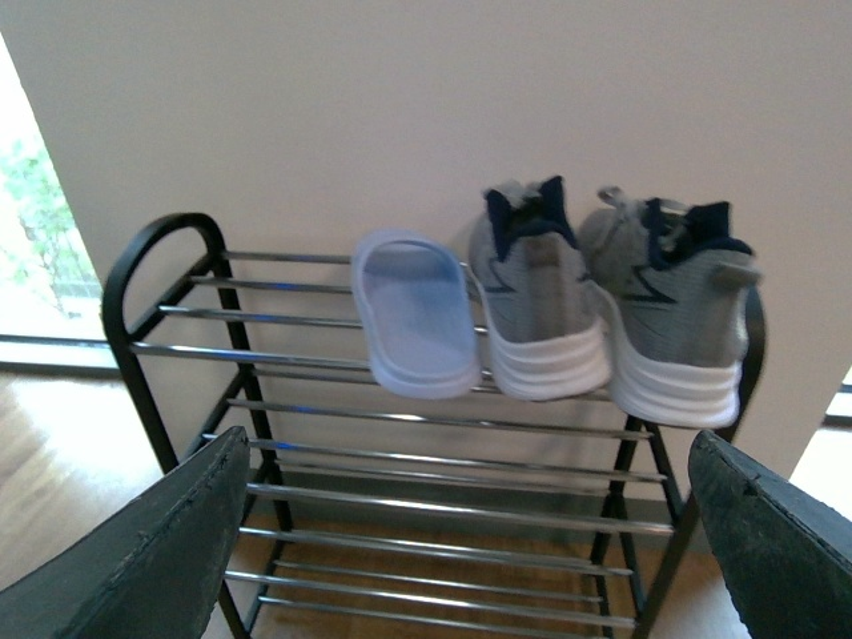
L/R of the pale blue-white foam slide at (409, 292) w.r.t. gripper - left
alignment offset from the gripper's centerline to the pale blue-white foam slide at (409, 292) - left by 2 centimeters; down by 13 centimeters
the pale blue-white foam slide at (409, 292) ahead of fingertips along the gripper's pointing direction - 33 centimeters
